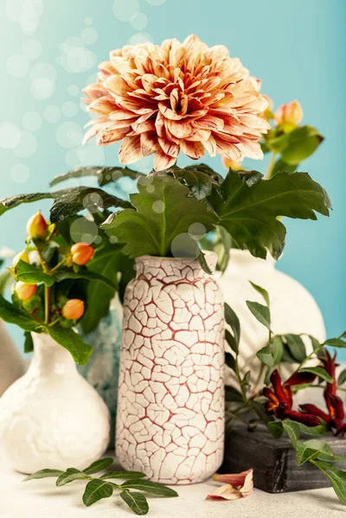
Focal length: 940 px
Query: Determine the physical width of the chrysanthemum flower at (176, 104).
A. 0.109 m
B. 0.065 m
C. 0.039 m
D. 0.023 m
Result: A. 0.109 m
Query: How much is the width of the large green leaf at (266, 208)?
A. 0.072 m
B. 0.049 m
Result: B. 0.049 m
Query: Work out how long the small oval leaf at (150, 488) is.
A. 0.257 m
B. 0.035 m
C. 0.068 m
D. 0.132 m
Result: B. 0.035 m
Query: How wide should I open the fingers to get around the white textured vase at (171, 373)?
A. 0.112 m
B. 0.066 m
C. 0.189 m
Result: B. 0.066 m
Query: What is the distance between the camera and the green foliage sprig at (108, 487)?
A. 0.202 m
B. 0.405 m
C. 0.286 m
D. 0.573 m
Result: D. 0.573 m
